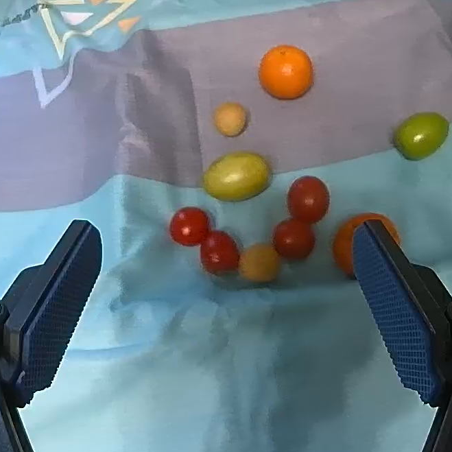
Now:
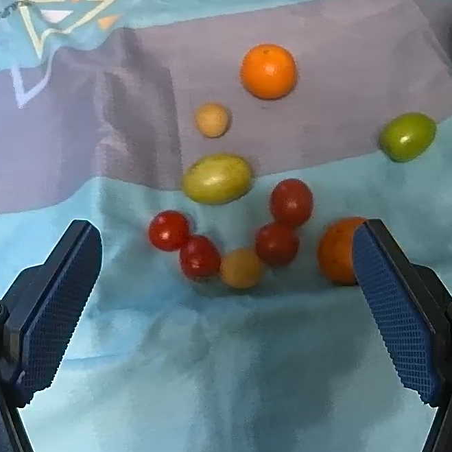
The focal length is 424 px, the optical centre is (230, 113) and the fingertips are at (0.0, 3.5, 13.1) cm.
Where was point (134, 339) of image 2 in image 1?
[155, 330]
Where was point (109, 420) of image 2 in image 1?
[130, 409]
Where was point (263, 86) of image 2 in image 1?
[280, 86]
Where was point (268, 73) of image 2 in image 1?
[285, 73]
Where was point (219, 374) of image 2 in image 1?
[237, 365]
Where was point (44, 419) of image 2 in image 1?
[66, 408]
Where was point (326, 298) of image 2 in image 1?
[342, 291]
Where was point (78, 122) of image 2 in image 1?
[100, 121]
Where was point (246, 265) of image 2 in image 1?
[264, 260]
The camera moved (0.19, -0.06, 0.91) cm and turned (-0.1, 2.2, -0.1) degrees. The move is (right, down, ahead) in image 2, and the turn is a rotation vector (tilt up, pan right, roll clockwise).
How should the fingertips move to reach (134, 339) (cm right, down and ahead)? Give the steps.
Same point in image 1: (155, 330)
Lens distortion: too large to triangulate
Depth by eye ≈ 19.9 cm
Right of the camera ≈ -5.2 cm
Down from the camera ≈ 12.0 cm
Offset = (right, down, depth) − fingertips = (-5.2, 12.0, 19.9) − (0.0, 3.5, 13.1) = (-5.2, 8.5, 6.8) cm
Between the fingers? no
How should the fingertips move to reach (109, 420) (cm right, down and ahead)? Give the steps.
Same point in image 1: (130, 409)
Lens distortion: too large to triangulate
Depth by eye ≈ 17.9 cm
Right of the camera ≈ -6.6 cm
Down from the camera ≈ 16.7 cm
Offset = (right, down, depth) − fingertips = (-6.6, 16.7, 17.9) − (0.0, 3.5, 13.1) = (-6.6, 13.2, 4.8) cm
Between the fingers? no
